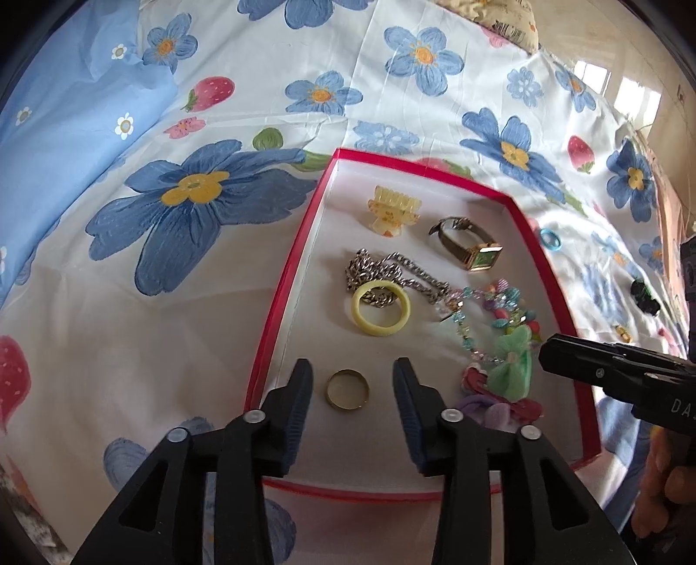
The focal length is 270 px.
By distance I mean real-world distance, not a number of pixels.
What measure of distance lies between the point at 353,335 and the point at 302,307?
35mm

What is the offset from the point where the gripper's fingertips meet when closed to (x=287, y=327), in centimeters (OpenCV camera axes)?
(-3.6, -1.6, 2.2)

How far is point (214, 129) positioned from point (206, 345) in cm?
40.4

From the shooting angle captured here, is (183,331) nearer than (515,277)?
Yes

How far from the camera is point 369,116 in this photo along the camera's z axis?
42.7 cm

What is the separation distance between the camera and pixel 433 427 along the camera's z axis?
0.07 metres

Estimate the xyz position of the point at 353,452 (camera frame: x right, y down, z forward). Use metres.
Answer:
(0.001, 0.078, 0.119)

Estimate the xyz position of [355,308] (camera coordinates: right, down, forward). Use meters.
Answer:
(0.003, 0.008, 0.163)

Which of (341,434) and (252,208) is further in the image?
(252,208)

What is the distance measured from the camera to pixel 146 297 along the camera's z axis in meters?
0.16

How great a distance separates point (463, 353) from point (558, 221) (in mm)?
321

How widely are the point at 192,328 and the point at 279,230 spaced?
102 mm

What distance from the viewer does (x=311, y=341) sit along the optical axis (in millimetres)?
152

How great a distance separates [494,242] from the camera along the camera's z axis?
218mm

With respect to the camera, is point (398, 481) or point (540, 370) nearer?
point (398, 481)

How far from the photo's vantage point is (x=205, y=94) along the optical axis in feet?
1.27

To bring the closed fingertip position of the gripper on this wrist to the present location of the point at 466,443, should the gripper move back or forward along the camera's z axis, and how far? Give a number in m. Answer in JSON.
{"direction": "back", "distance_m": 0.066}

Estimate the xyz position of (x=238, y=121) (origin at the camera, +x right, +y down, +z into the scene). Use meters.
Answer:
(-0.197, -0.306, 0.377)

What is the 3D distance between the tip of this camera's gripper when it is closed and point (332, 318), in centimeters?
4.0

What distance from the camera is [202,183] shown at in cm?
26.4

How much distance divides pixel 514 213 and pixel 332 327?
0.24m

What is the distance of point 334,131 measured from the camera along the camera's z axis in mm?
388

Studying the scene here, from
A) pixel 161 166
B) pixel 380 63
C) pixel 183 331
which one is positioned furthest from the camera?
pixel 380 63

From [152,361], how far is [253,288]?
0.282 ft

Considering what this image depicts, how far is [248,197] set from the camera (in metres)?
0.24

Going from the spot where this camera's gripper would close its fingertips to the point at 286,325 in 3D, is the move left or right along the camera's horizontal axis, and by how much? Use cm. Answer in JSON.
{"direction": "left", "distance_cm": 3.6}

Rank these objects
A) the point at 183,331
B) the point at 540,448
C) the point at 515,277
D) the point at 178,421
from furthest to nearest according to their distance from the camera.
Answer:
the point at 515,277 → the point at 183,331 → the point at 178,421 → the point at 540,448
